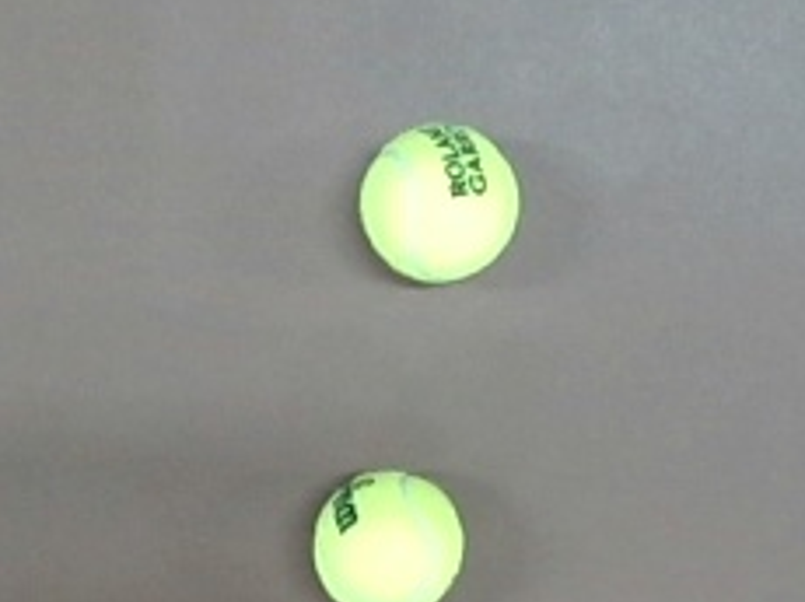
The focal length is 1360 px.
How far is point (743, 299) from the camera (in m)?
0.63
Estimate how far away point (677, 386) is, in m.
0.63
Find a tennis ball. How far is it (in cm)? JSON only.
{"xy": [390, 530], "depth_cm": 58.7}
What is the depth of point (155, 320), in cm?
63.1
